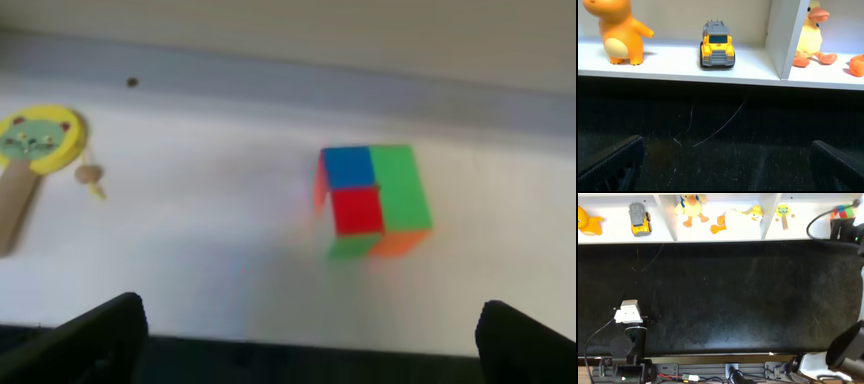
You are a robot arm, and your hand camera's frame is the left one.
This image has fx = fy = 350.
> Work out how far left or right the yellow rattle drum at (21, 160) is from the claw.
A) left by 17.9 centimetres
B) right by 17.9 centimetres
A
> left or right of the gripper, the multicoloured cube at (372, 201)?
A) left
B) right
B
> How much more forward travel do the fingers need to be level with the yellow rattle drum at (21, 160)?
A) 5.6 centimetres
B) 12.2 centimetres
B
> What forward advance puts the fingertips level with the multicoloured cube at (372, 201)?
A) 18.7 centimetres
B) 12.8 centimetres
C) 8.7 centimetres
C
